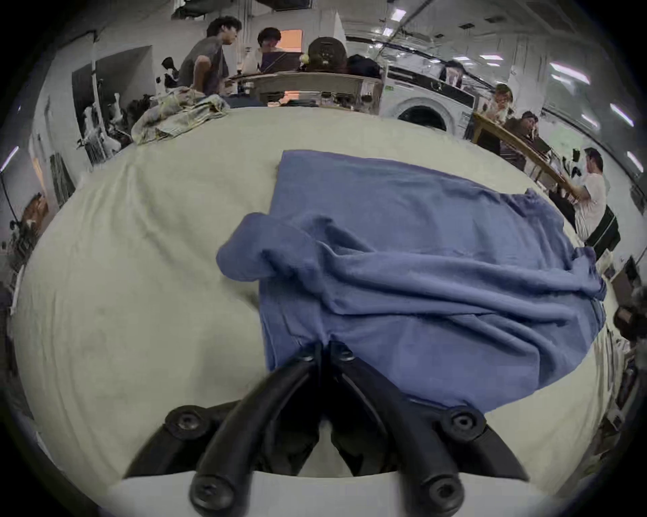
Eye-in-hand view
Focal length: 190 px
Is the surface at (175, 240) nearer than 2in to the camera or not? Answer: no
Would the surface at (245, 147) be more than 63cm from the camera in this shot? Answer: no
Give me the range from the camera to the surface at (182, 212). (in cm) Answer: ~15.0cm
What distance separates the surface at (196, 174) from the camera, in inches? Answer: ~7.7in
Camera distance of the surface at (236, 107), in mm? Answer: ~871mm
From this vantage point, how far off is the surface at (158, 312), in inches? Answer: ~3.6in
